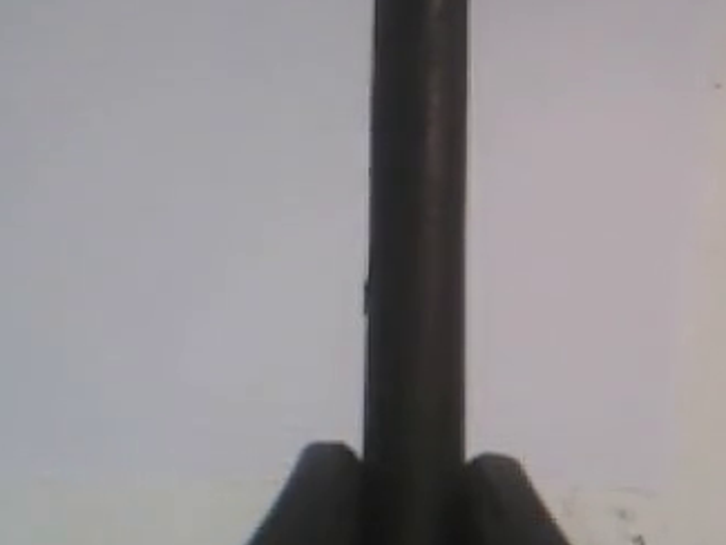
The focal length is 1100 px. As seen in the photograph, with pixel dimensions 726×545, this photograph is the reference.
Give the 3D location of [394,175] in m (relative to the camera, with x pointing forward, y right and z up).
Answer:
(0.107, 0.003, 0.009)

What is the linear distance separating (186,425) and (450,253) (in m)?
0.122

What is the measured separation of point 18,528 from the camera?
0.213 metres

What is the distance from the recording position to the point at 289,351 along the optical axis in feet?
0.721

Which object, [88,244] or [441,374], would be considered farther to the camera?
[88,244]

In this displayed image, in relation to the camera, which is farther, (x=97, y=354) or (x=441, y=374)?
(x=97, y=354)

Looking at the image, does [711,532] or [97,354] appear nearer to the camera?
[97,354]

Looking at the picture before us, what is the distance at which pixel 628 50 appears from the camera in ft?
0.754

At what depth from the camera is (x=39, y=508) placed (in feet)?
0.700

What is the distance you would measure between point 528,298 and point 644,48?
0.058 metres

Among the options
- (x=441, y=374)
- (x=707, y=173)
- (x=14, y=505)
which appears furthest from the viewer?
(x=707, y=173)

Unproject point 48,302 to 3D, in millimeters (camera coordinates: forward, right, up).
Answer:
(212, -59, -6)

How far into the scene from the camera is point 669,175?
0.232m

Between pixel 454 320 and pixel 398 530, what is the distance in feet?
0.069

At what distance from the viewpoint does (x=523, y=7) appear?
22.6 cm

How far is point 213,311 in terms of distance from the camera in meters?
0.217

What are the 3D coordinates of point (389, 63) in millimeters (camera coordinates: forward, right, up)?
(106, 3, 20)

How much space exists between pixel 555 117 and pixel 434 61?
0.419ft

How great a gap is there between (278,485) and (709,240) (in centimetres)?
10.5

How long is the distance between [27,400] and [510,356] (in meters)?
0.095

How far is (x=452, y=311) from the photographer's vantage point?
10.9 cm

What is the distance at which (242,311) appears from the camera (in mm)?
218

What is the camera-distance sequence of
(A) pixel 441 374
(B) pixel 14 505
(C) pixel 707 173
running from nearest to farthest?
(A) pixel 441 374 → (B) pixel 14 505 → (C) pixel 707 173
